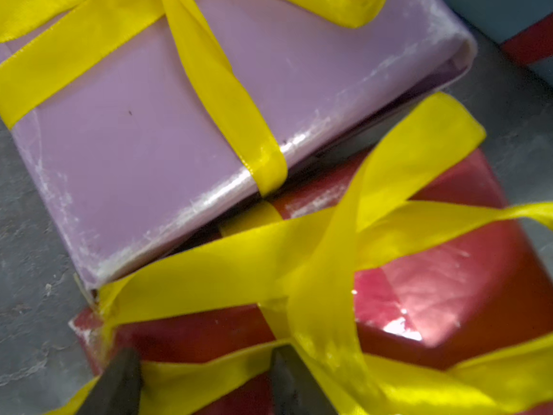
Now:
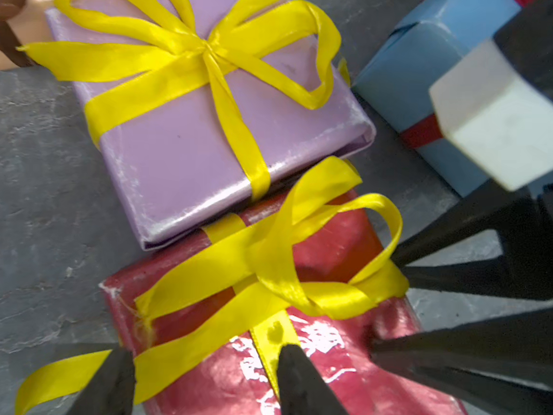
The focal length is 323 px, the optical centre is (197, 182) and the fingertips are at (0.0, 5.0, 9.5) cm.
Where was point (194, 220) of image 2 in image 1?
[164, 247]
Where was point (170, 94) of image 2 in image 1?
[109, 42]
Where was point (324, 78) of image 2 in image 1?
out of view
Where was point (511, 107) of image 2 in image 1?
out of view
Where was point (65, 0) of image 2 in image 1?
out of view
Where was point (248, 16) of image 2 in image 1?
out of view
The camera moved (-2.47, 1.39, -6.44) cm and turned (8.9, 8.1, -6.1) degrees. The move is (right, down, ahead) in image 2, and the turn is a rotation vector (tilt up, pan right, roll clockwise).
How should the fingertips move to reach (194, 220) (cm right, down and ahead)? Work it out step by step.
Same point in image 1: (164, 247)
Lens distortion: small
Corrected for the turn = (164, 247) rotated by (-8.9, -8.1, 6.1) degrees = (104, 297)
Shift in x = 104 − 194 = -90 px
Pixels from centre = 104 − 197 = -93 px
Depth = (focal length × move right − pixels from centre × move ahead) / shift = (323 × (-2.47) − (-93) × (-6.44)) / (-90) = (-797.81 − 598.92) / (-90) = -1396.73 / (-90) = 15.5 cm
Right of the camera = (x − centre x) × depth / focal length = (194 − 197) × 15.5 / 323 = -0.1 cm
Down from the camera = (y − centre y) × depth / focal length = (220 − 182) × 15.5 / 323 = 1.8 cm
From the fingertips = (right, down, depth) − fingertips = (-0.1, 1.8, 15.5) − (0.0, 5.0, 9.5) = (-0.1, -3.2, 6.0) cm
Between the fingers? no
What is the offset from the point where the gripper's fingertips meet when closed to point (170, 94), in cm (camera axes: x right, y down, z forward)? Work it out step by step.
Same point in image 1: (109, 42)
Lens distortion: small
Corrected for the turn = (109, 42) rotated by (-8.9, -8.1, 6.1) degrees = (77, 83)
Shift in x = 77 − 170 = -93 px
Pixels from centre = 77 − 197 = -120 px
Depth = (focal length × move right − pixels from centre × move ahead) / shift = (323 × (-2.47) − (-120) × (-6.44)) / (-93) = (-797.81 − 772.8) / (-93) = -1570.61 / (-93) = 16.9 cm
Right of the camera ≈ -1.4 cm
Down from the camera ≈ -4.3 cm
From the fingertips = (right, down, depth) − fingertips = (-1.4, -4.3, 16.9) − (0.0, 5.0, 9.5) = (-1.4, -9.3, 7.4) cm
Between the fingers? no
